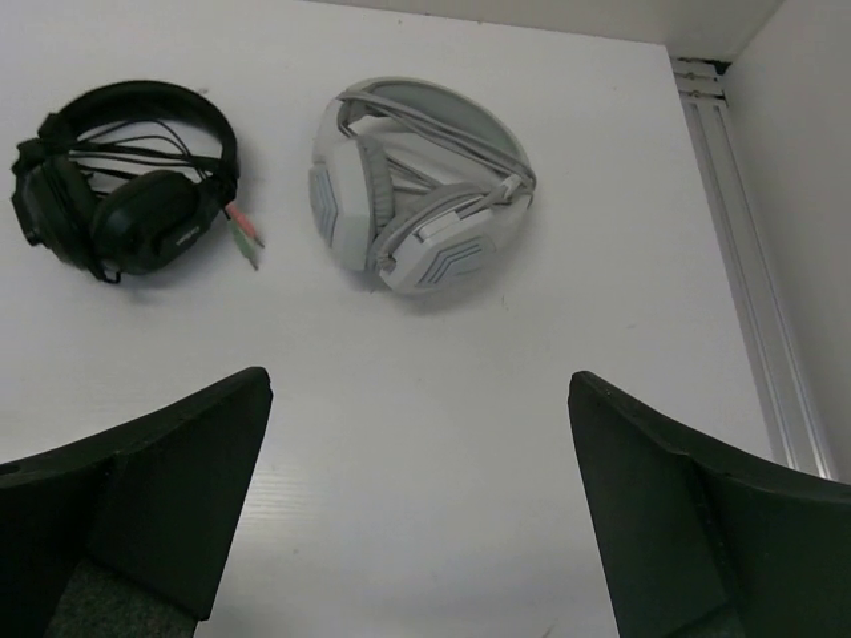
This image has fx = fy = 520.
The black headphones are roughly 17.8 centimetres across.
Judging by eye, the black headphones are 37.2 centimetres from the camera.
